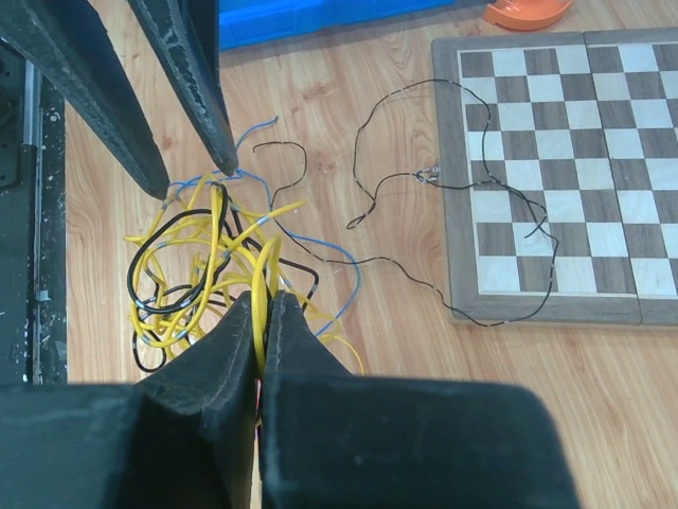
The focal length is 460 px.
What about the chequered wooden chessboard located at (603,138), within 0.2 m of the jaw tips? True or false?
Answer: false
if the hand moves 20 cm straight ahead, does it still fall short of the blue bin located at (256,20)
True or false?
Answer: true
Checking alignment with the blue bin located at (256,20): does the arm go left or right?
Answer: left
